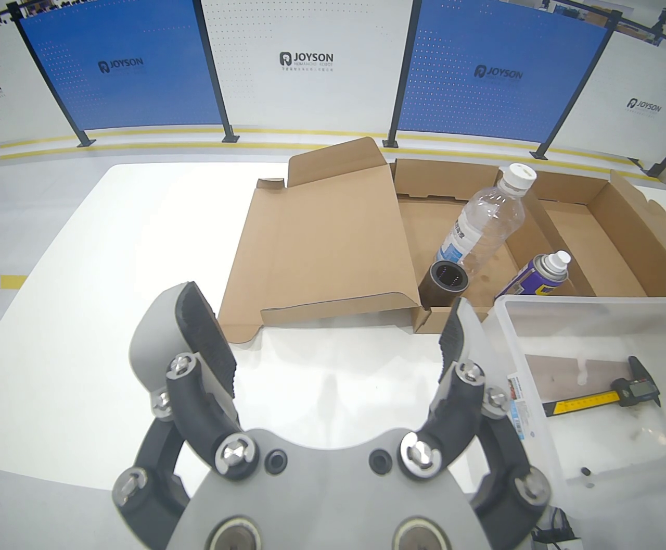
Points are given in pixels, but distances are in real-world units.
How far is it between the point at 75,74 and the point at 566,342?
11.245 feet

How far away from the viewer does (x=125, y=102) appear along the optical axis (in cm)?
205.4

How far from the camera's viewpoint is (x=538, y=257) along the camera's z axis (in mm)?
302

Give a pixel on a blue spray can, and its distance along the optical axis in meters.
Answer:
[540,274], 0.290 meters

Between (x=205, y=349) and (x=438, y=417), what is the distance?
0.09 metres

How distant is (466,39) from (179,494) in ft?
8.68

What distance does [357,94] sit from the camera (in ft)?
6.58

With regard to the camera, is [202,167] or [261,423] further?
[202,167]

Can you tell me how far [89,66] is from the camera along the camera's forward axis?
1.80 meters

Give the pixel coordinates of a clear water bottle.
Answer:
[483,228]

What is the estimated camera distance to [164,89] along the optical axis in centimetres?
197.6

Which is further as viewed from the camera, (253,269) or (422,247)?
(422,247)

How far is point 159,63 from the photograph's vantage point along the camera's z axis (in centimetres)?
182.0

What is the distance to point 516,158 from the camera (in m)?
2.17

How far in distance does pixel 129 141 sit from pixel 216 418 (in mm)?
3160

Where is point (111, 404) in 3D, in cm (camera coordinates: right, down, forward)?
(-26.1, 14.3, 28.4)

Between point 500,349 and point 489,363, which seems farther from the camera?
point 500,349

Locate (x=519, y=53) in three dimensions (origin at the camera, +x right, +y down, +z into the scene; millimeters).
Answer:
(1430, -1735, 1678)

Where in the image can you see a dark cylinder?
(445, 284)

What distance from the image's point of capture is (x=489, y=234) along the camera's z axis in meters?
0.30
